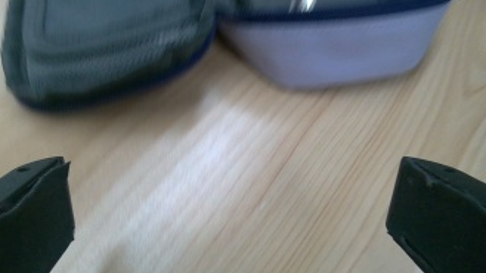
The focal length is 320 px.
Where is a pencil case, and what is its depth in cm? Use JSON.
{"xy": [93, 47], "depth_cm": 13.9}
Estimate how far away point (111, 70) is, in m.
0.133
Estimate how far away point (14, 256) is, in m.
0.067
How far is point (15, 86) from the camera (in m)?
0.141
